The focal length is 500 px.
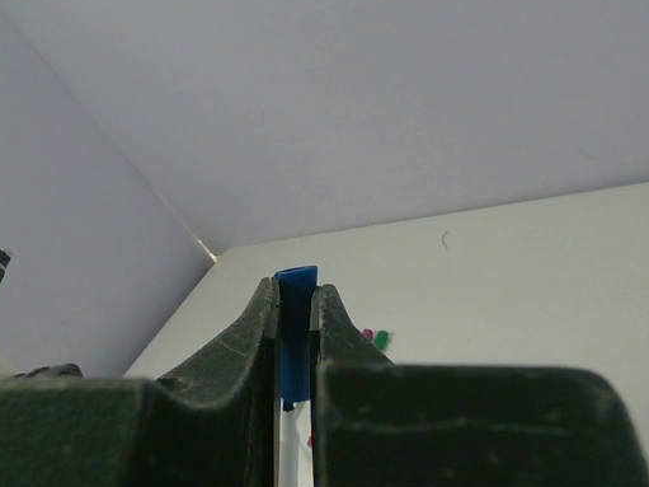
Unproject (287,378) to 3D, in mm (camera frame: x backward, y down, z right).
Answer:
(-132, 35, -10)

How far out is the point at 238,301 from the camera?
786 mm

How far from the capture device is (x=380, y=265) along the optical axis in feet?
2.165

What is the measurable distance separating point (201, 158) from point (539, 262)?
1.795ft

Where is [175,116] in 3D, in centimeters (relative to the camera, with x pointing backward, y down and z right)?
(-77.5, -19.9, -23.2)

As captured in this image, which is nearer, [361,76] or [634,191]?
[634,191]

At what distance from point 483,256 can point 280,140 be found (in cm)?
32.9

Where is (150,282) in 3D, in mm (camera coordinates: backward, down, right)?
(-916, 72, -319)

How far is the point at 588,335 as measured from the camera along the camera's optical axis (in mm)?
421

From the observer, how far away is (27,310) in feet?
2.472

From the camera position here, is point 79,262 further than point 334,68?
Yes

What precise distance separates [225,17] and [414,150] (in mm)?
288

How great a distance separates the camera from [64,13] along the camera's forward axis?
2.360ft

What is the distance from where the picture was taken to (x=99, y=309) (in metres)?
0.839

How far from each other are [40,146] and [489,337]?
0.728 meters

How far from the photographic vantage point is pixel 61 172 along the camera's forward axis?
811mm

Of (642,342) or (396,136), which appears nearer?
(642,342)

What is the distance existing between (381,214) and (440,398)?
27.73 inches

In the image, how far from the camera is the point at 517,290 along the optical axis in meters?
0.502

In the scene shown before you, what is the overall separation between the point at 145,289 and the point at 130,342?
0.097 metres

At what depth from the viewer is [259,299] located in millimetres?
129

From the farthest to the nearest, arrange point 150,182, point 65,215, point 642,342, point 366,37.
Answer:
point 150,182, point 65,215, point 366,37, point 642,342

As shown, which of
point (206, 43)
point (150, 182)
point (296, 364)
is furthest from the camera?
point (150, 182)
